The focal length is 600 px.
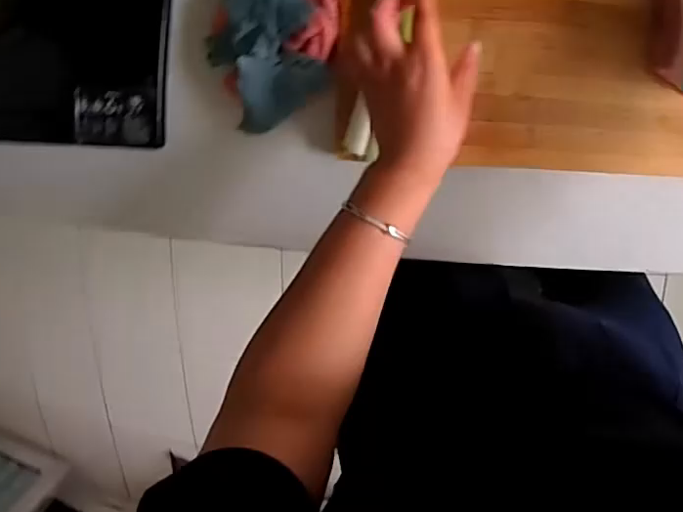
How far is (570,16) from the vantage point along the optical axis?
460 mm

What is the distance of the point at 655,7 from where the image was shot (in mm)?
430

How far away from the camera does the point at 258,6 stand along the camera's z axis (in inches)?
19.16

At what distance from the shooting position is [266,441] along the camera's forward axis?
336 mm

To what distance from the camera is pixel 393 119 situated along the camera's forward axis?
1.374 feet

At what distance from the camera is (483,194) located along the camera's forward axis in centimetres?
52.1

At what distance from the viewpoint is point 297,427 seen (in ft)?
1.143
